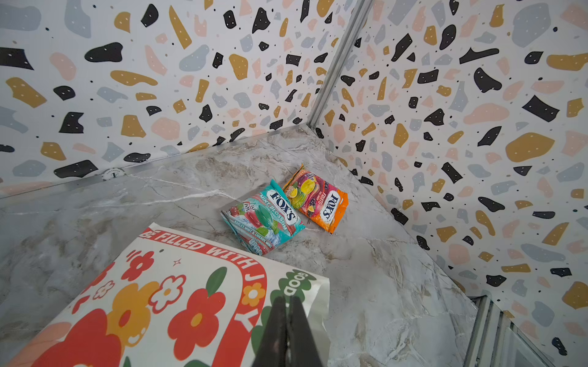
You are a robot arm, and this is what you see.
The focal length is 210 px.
Q1. What is the depth value of the point at (341,67)? Roughly is fine.
A1. approximately 0.66 m

Q2. quick check: the point at (412,333) or the point at (393,239) closer to cam?
A2. the point at (412,333)

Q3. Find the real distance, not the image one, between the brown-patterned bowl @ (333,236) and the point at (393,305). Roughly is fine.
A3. not in the image

